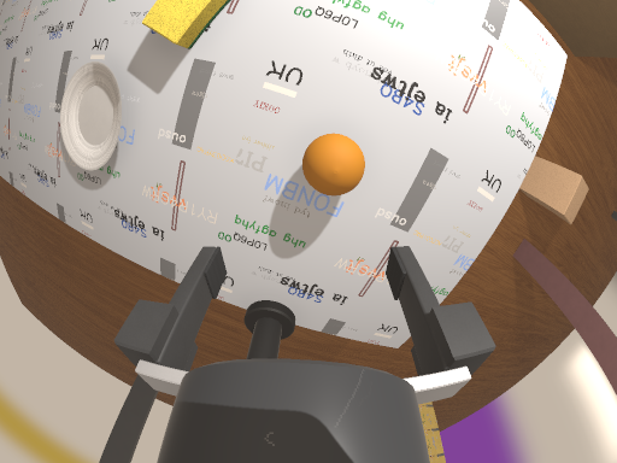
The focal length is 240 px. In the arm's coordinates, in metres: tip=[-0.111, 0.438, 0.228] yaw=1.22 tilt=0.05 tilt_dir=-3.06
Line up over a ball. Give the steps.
Ball: pixel (333, 164)
Spot straight below the gripper: (312, 177)
Gap right in the picture ~ 0.022 m
Gap up in the picture ~ 0.030 m
Picture right, in the arm's axes = (cos(yaw), sin(yaw)) = (cos(1.22), sin(1.22)) = (0.344, 0.939)
Picture up, in the arm's axes = (-sin(yaw), cos(yaw)) = (-0.939, 0.344)
Move = gap right * picture right + gap up * picture up = 0.022 * (0.344, 0.939) + 0.030 * (-0.939, 0.344) = (-0.021, 0.031) m
Goal = tip + move = (-0.111, 0.438) + (-0.021, 0.031) = (-0.132, 0.469) m
Length of the move = sqrt((-0.021)**2 + 0.031**2) = 0.037 m
Lined up already (within 0.02 m)? 0.037 >= 0.02, so no
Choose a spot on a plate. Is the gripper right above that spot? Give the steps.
Plate: pixel (90, 116)
Spot straight below the gripper: (312, 177)
Gap right in the picture ~ -0.346 m
Gap up in the picture ~ 0.131 m
Picture right, in the arm's axes = (cos(yaw), sin(yaw)) = (cos(1.22), sin(1.22)) = (0.344, 0.939)
Picture up, in the arm's axes = (-sin(yaw), cos(yaw)) = (-0.939, 0.344)
Move = gap right * picture right + gap up * picture up = -0.346 * (0.344, 0.939) + 0.131 * (-0.939, 0.344) = (-0.242, -0.280) m
Goal = tip + move = (-0.111, 0.438) + (-0.242, -0.280) = (-0.353, 0.158) m
Length of the move = sqrt((-0.242)**2 + (-0.280)**2) = 0.370 m
Lined up (within 0.02 m)? 0.370 >= 0.02, so no
